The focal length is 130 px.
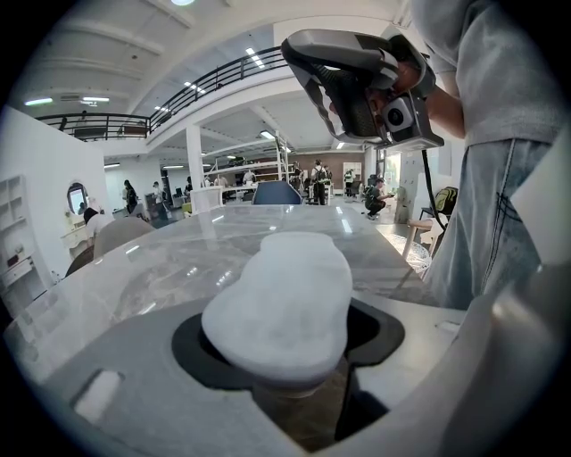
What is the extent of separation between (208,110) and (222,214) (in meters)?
3.264

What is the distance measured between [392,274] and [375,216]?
159.27 inches

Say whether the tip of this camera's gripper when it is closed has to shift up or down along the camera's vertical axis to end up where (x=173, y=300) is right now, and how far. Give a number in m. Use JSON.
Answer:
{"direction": "down", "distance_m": 0.043}

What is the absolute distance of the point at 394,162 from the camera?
3.836 meters

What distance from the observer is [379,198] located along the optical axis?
3231 millimetres

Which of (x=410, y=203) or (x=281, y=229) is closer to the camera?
(x=281, y=229)

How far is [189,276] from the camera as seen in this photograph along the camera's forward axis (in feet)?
0.556

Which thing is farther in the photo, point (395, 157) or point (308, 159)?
point (308, 159)

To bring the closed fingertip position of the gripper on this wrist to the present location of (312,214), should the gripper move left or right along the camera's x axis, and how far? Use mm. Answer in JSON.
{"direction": "right", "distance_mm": 75}

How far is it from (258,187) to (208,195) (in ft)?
3.098

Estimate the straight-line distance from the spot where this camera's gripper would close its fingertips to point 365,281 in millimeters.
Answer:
97

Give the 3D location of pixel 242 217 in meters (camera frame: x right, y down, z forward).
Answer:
(-0.158, -0.021, 0.450)

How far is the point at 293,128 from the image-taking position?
13.435ft

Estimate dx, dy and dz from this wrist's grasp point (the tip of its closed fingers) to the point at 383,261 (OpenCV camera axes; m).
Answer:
(0.139, 0.005, 0.068)

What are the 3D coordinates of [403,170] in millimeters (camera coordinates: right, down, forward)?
(2826, -1279, 2556)

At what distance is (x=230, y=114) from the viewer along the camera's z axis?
2.732 metres

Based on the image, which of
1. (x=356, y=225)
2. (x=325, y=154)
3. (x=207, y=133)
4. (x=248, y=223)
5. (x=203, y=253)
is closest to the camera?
(x=203, y=253)

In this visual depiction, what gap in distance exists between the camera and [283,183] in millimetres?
1289

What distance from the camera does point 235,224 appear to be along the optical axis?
1.257 ft

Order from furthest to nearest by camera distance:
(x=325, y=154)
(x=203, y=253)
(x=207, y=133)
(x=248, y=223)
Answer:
1. (x=325, y=154)
2. (x=207, y=133)
3. (x=248, y=223)
4. (x=203, y=253)

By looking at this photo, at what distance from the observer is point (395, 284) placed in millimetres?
131

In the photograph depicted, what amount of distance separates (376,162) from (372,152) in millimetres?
485

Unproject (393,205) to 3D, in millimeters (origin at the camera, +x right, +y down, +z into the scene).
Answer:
(3479, -575, 3728)

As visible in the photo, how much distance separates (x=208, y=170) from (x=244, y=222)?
685.1 centimetres

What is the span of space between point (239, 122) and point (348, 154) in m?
4.760

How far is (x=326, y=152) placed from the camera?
224.67 inches

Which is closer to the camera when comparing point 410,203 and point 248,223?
point 248,223
